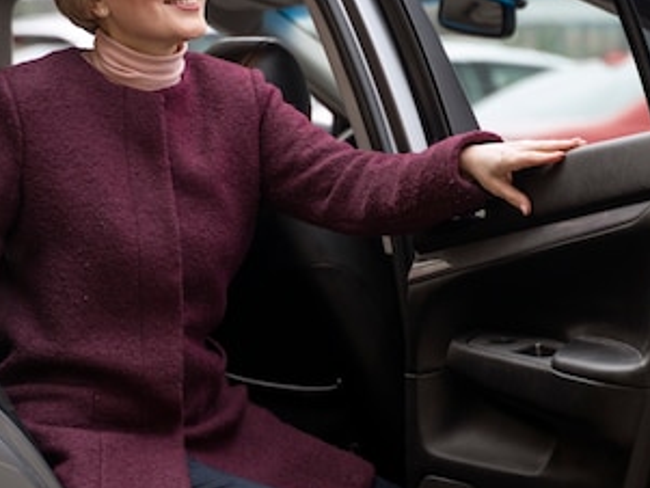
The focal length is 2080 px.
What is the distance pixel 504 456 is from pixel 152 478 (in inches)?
19.0

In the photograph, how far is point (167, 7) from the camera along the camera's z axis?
9.30ft

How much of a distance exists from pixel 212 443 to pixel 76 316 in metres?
0.29

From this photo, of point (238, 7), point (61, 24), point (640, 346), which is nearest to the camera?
point (640, 346)

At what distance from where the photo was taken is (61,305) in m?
2.80

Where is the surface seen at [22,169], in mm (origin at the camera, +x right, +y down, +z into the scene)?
(-409, -101, 2821)

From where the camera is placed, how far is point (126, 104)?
112 inches

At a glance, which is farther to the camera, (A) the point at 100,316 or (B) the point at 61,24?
(B) the point at 61,24

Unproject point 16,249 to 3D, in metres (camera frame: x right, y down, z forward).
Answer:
(-0.42, 0.01, 2.84)

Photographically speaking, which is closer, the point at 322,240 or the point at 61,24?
the point at 322,240

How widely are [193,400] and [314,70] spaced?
4.10 feet

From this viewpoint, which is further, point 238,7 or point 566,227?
point 238,7

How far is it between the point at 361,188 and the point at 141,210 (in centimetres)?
31

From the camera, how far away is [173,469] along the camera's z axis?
2.80 metres

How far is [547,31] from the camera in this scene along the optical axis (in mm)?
18419

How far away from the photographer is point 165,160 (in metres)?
2.84

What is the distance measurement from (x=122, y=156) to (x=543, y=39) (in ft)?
52.1

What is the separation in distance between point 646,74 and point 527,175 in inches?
11.9

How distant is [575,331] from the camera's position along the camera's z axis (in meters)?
2.78

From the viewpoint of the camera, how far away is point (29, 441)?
8.69 ft

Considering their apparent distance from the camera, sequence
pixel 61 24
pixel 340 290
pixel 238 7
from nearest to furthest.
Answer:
1. pixel 340 290
2. pixel 238 7
3. pixel 61 24

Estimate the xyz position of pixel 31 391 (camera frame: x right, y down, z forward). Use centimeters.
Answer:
(-39, 20, 280)

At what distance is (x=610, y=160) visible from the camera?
2.71 meters
